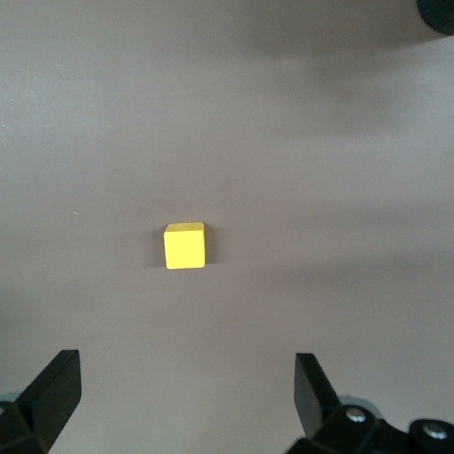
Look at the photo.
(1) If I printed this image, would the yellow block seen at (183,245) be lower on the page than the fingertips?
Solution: no
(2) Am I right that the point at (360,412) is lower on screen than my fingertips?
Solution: yes
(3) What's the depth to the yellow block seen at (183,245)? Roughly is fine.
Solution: 46 cm
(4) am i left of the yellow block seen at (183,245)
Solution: no
